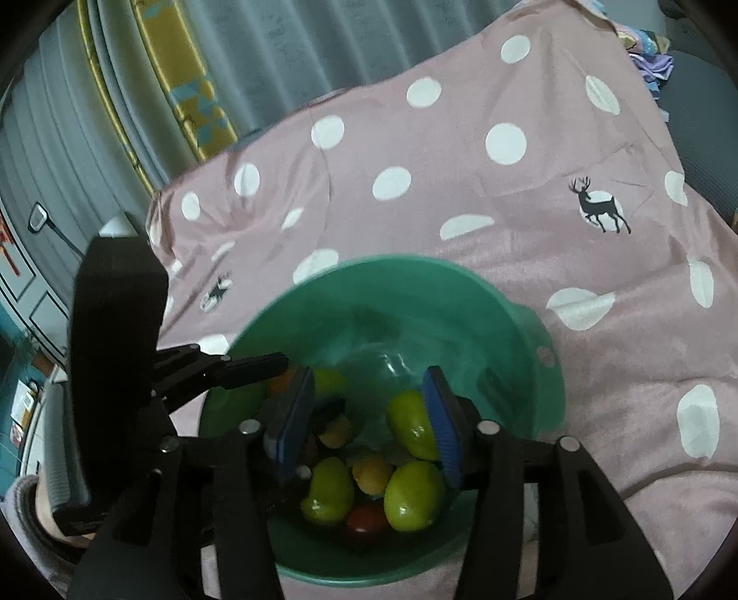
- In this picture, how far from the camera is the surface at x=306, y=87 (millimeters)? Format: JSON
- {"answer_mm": 713}
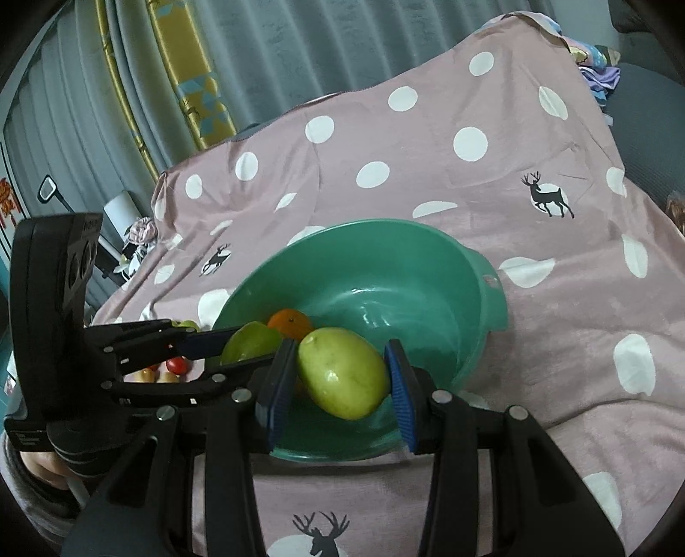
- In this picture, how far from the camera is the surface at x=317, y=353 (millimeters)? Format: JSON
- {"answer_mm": 100}
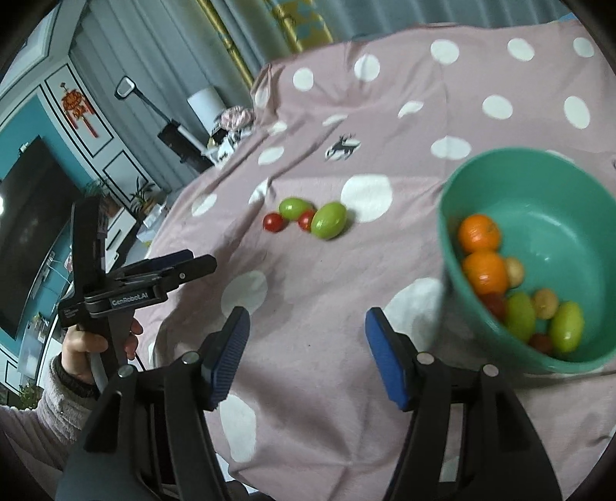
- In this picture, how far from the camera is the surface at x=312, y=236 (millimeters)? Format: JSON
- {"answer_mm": 297}
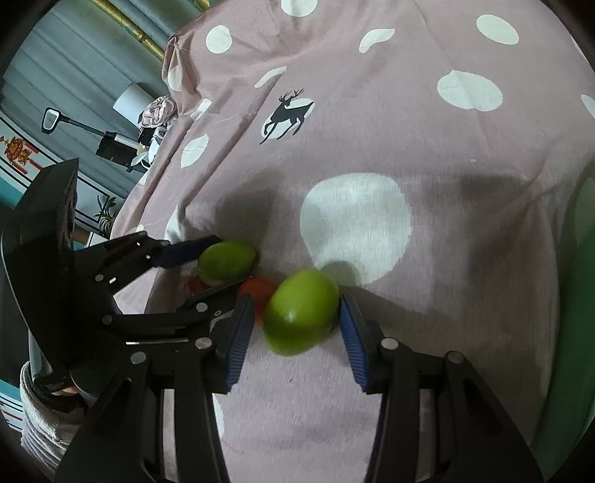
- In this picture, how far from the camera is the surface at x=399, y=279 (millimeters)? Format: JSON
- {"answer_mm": 114}
